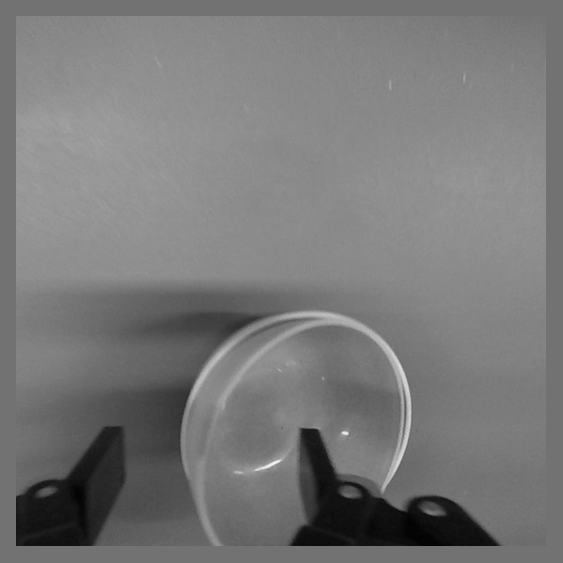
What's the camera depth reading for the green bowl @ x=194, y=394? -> 252 mm.
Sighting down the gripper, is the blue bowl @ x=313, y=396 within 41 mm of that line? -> No.
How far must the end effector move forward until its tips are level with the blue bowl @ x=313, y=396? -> 102 mm.
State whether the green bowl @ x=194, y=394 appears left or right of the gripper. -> Left.
